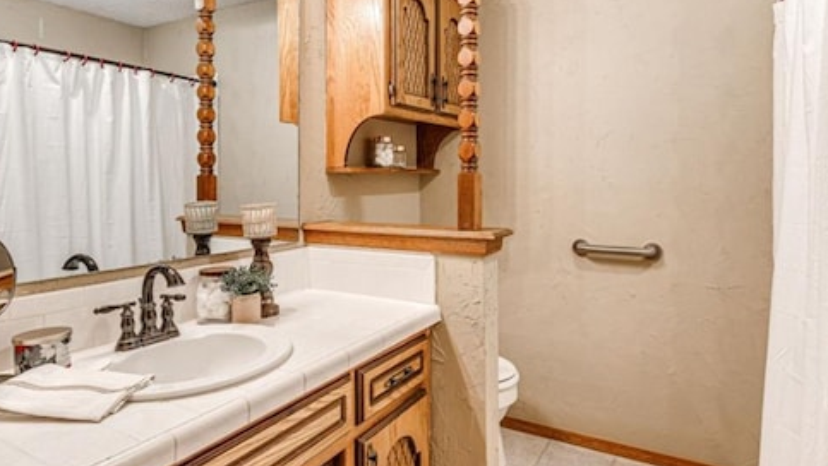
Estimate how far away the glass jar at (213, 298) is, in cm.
146.4
